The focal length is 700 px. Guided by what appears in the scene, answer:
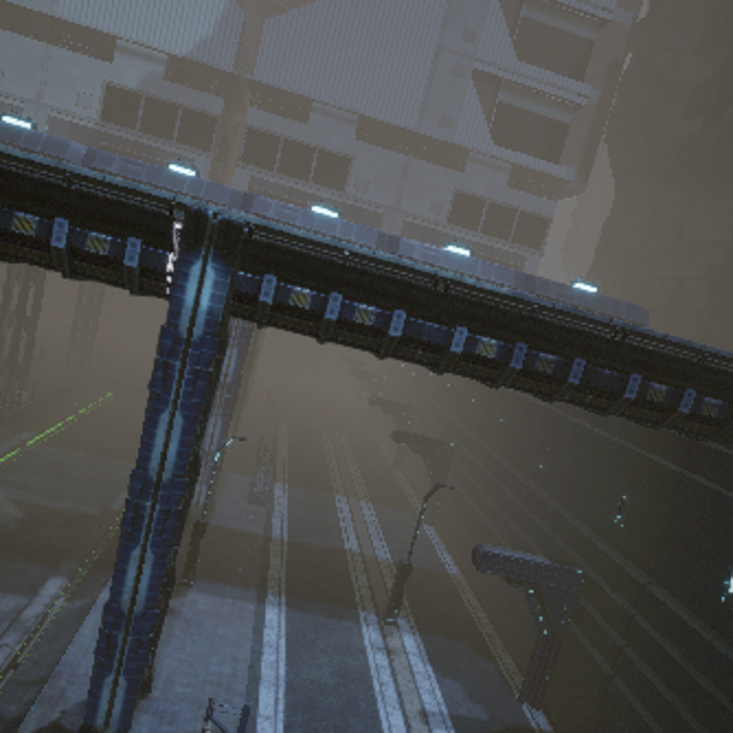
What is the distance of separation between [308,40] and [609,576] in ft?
146

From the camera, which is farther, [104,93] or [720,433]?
[104,93]

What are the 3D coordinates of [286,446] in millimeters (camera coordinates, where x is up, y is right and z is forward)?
(-5941, -5649, 49930)

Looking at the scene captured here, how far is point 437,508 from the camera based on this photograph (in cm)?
3926

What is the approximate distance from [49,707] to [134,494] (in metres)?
6.50

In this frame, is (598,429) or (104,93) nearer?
(598,429)

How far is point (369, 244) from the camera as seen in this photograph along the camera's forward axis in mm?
28792

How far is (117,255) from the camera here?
45.5 ft

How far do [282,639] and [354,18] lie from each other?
44896 millimetres

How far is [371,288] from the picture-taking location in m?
14.3

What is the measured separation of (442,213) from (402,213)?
3.04m

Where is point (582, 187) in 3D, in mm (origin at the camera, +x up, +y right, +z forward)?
(14134, 17607, 58452)

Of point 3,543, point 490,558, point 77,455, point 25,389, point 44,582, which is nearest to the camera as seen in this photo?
point 490,558

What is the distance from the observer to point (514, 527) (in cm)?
2800

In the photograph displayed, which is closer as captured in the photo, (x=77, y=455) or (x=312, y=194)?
(x=77, y=455)

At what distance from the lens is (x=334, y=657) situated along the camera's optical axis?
21.9m

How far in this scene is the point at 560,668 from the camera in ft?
71.0

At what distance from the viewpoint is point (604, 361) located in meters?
15.3

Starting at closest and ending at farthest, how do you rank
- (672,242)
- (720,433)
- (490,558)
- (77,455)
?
1. (720,433)
2. (490,558)
3. (77,455)
4. (672,242)

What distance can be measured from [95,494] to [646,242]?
44.0 m

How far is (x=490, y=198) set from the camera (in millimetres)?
54872

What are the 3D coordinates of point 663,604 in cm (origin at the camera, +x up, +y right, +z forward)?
(-611, 760, 1719)

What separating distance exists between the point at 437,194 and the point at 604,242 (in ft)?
58.2
